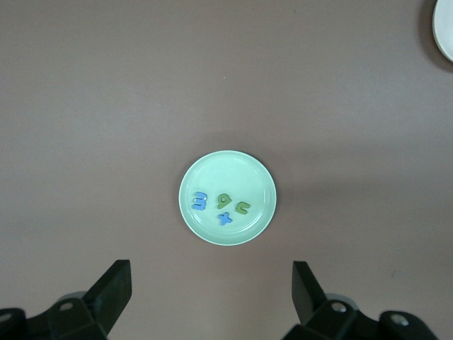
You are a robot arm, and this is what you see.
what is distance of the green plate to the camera 58.3 centimeters, roughly.
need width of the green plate About 20.0 centimeters, judging by the image.
